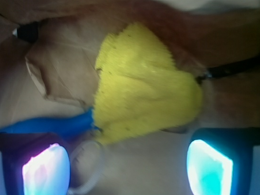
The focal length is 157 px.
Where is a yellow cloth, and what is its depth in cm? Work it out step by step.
Position in the image: (142, 89)
Endpoints: (126, 27), (153, 132)
Span in pixels = sqrt((153 - 126)^2 + (132 - 27)^2) = 108 px
Actual span: about 7.7 cm
Depth = focal length * actual span / span in pixels = 157 * 7.7 / 108 = 11.2 cm
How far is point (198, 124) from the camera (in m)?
0.133
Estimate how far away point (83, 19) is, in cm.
13.0
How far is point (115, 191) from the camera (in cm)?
12.0
